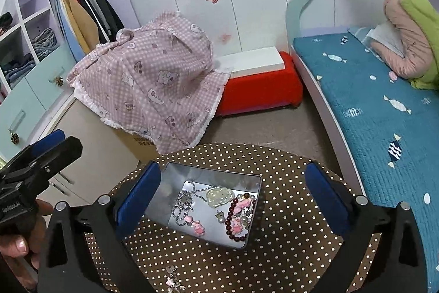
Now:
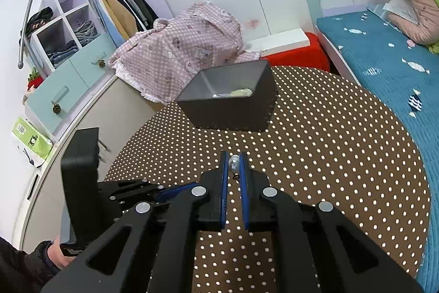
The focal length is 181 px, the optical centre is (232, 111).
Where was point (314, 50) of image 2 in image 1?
[288, 74]
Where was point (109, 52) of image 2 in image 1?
[67, 66]
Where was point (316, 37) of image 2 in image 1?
[290, 57]
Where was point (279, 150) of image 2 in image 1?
[267, 274]
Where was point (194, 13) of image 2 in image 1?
[161, 27]
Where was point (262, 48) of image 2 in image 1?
[232, 69]
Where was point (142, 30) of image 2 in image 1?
[104, 41]
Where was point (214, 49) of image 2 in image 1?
[180, 71]
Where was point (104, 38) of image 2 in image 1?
[63, 49]
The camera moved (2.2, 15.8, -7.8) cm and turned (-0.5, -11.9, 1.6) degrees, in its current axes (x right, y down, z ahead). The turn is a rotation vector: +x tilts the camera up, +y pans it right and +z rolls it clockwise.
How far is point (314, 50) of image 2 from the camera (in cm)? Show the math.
Same point in image 1: (288, 74)
Lens distortion: too large to triangulate
Depth by eye ≈ 110.0 cm
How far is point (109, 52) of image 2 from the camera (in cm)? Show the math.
Same point in image 1: (67, 66)
Lens distortion: too large to triangulate
Depth by eye ≈ 96.6 cm
